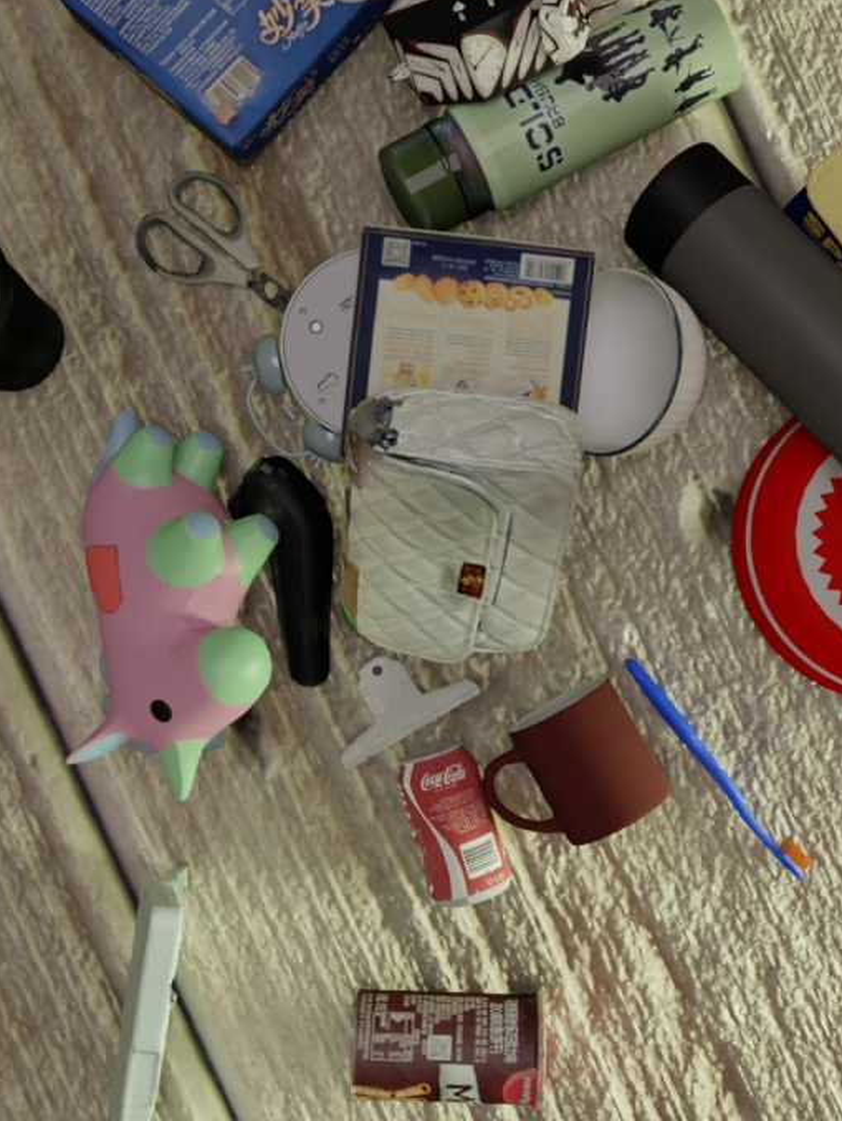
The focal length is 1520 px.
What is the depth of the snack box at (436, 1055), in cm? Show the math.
Endpoints: (353, 1042), (541, 1050)
True size ≈ 11.9 cm
Size in pixels = sqrt((541 - 353)^2 + (1050 - 1042)^2) = 188 px
Distance from the camera = focal length * true size / size in pixels = 1520 * 11.9 / 188 = 96.2 cm
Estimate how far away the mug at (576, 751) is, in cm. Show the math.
Endpoints: (498, 816), (641, 732)
True size ≈ 10.5 cm
Size in pixels = sqrt((641 - 498)^2 + (816 - 732)^2) = 166 px
Distance from the camera = focal length * true size / size in pixels = 1520 * 10.5 / 166 = 96.1 cm
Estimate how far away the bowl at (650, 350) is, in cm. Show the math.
Endpoints: (638, 270), (615, 456)
True size ≈ 11.8 cm
Size in pixels = sqrt((638 - 615)^2 + (456 - 270)^2) = 187 px
Distance from the camera = focal length * true size / size in pixels = 1520 * 11.8 / 187 = 95.9 cm
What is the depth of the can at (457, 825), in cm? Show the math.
Endpoints: (428, 752), (476, 904)
True size ≈ 10.2 cm
Size in pixels = sqrt((476 - 428)^2 + (904 - 752)^2) = 159 px
Distance from the camera = focal length * true size / size in pixels = 1520 * 10.2 / 159 = 97.5 cm
